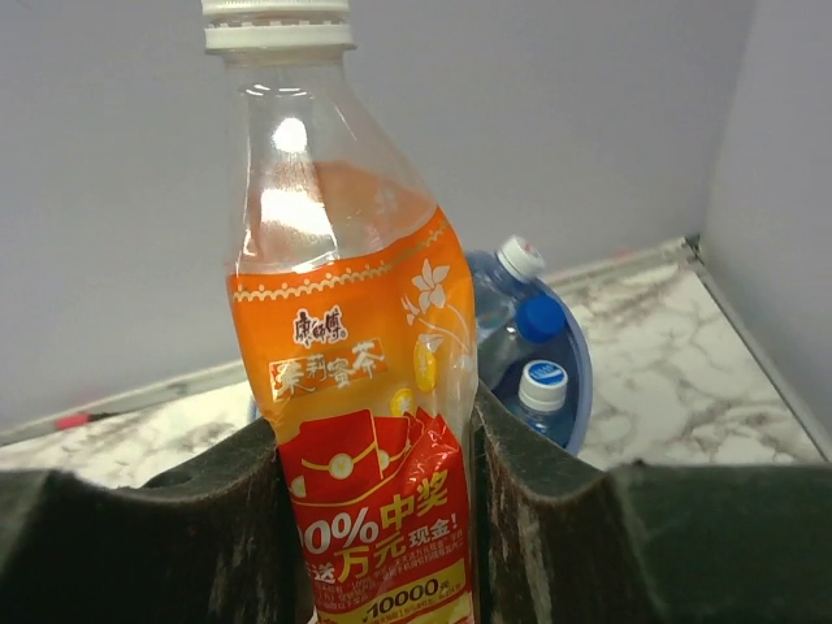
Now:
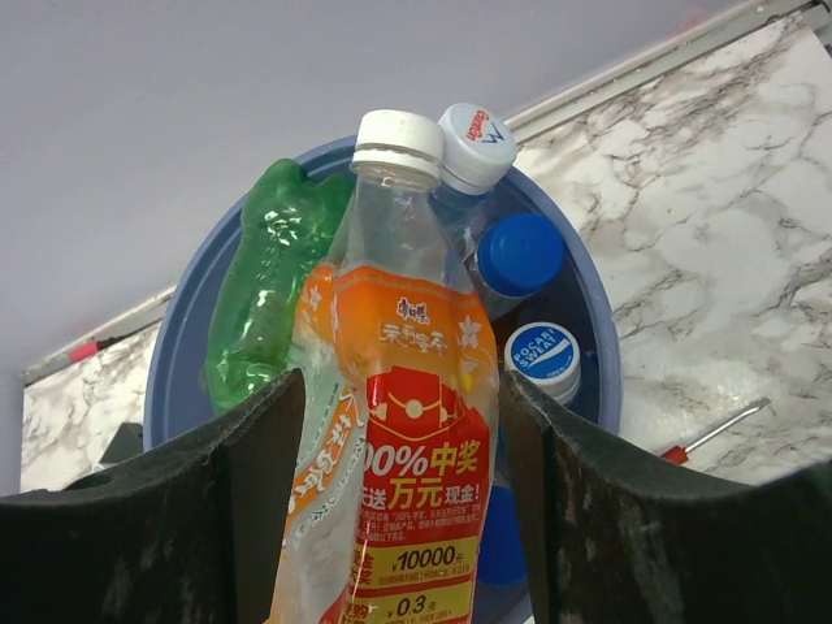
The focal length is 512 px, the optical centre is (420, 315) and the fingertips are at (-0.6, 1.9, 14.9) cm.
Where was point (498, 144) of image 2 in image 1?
[536, 257]
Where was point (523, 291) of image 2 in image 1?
[539, 338]
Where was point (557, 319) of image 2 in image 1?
[556, 360]
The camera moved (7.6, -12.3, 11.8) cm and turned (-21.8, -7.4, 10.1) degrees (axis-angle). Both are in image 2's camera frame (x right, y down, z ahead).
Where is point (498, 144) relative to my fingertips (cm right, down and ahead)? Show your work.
In image 1: (536, 257)
Lens distortion: small
Without the rotation = (536, 257) rotated by (21.8, 7.4, -10.1) degrees = (597, 2)
Shift in y = 2 − 144 = -142 px
Pixels from centre = 2 − 315 = -313 px
Depth = (focal length × move down − pixels from centre × move ahead) ÷ shift = (512 × (-12.3) − (-313) × 11.8) ÷ (-142) = (-6297.6 − (-3693.4)) ÷ (-142) = -2604.2 ÷ (-142) = 18.3 cm
Right of the camera = (x − centre x) × depth ÷ focal length = (498 − 420) × 18.3 ÷ 512 = 2.8 cm
Down from the camera = (y − centre y) × depth ÷ focal length = (144 − 315) × 18.3 ÷ 512 = -6.1 cm
From the fingertips = (right, down, depth) − fingertips = (2.8, -6.1, 18.3) − (-0.6, 1.9, 14.9) = (3.4, -8.0, 3.4) cm
Is that point where the fingertips would close? no
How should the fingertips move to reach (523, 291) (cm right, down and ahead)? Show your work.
In image 1: (539, 338)
Lens distortion: small
Without the rotation = (539, 338) rotated by (21.8, 7.4, -10.1) degrees = (606, 103)
Shift in y = 103 − 291 = -188 px
Pixels from centre = 103 − 315 = -212 px
Depth = (focal length × move down − pixels from centre × move ahead) ÷ shift = (512 × (-12.3) − (-212) × 11.8) ÷ (-188) = (-6297.6 − (-2501.6)) ÷ (-188) = -3796 ÷ (-188) = 20.2 cm
Right of the camera = (x − centre x) × depth ÷ focal length = (523 − 420) × 20.2 ÷ 512 = 4.1 cm
Down from the camera = (y − centre y) × depth ÷ focal length = (291 − 315) × 20.2 ÷ 512 = -0.9 cm
From the fingertips = (right, down, depth) − fingertips = (4.1, -0.9, 20.2) − (-0.6, 1.9, 14.9) = (4.7, -2.8, 5.3) cm
Is that point where the fingertips would close? no
